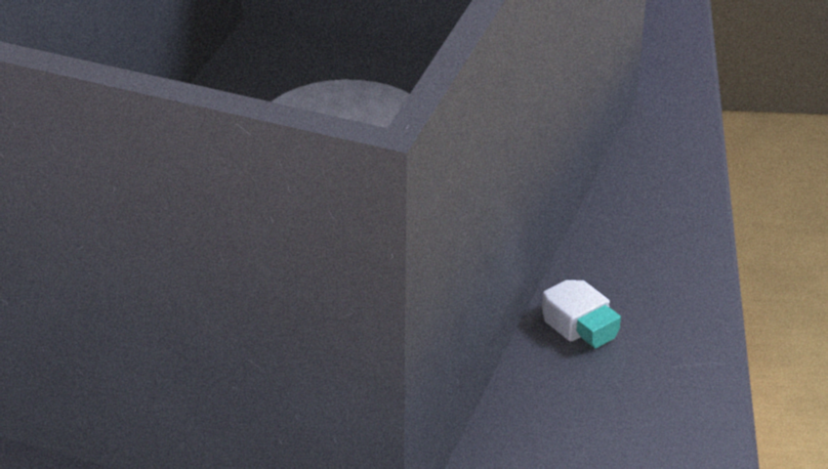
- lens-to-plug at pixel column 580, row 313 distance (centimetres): 83.0
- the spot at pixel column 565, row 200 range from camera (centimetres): 87.5
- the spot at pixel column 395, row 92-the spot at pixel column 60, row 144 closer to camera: spot at pixel column 60, row 144
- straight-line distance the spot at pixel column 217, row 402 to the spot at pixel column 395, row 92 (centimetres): 21.1
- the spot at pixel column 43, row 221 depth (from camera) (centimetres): 71.6
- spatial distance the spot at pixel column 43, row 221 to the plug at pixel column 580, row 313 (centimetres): 22.3
